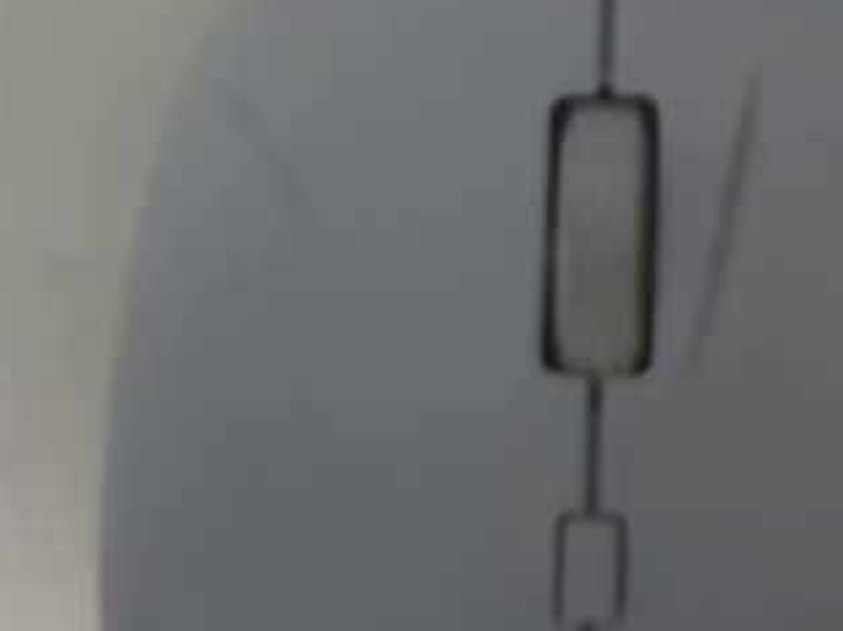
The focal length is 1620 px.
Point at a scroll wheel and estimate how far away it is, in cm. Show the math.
Location: (602, 135)
Opposite edges: (596, 377), (605, 101)
Apparent span = √((605 - 596)² + (377 - 101)²) = 276 px
Real span ≈ 1.7 cm
Depth = focal length · real span / apparent span = 1620 · 1.7 / 276 = 10.0 cm
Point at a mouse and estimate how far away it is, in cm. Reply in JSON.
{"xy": [597, 592], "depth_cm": 9.6}
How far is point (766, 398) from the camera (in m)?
0.097
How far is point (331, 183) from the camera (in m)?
0.100
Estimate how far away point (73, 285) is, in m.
0.123
